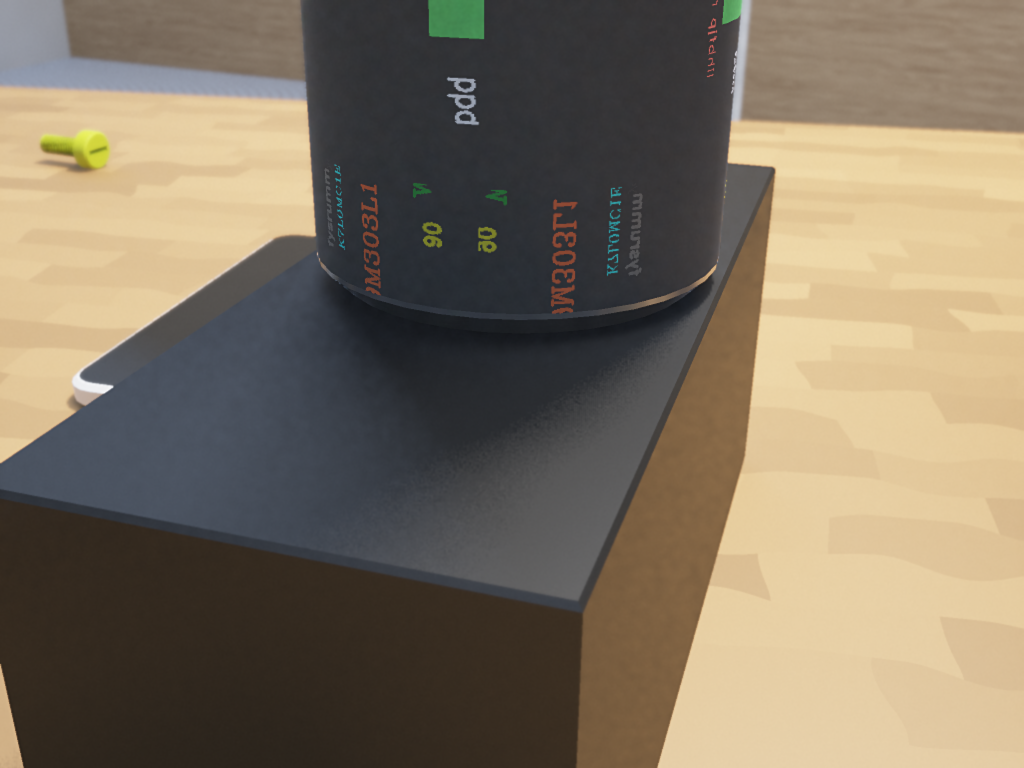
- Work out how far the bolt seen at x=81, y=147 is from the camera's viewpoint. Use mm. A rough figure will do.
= 583
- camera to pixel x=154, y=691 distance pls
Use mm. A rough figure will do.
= 147
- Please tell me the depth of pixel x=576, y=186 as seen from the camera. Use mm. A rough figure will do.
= 174
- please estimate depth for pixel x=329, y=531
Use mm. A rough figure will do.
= 134
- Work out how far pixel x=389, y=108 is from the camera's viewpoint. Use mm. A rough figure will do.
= 174
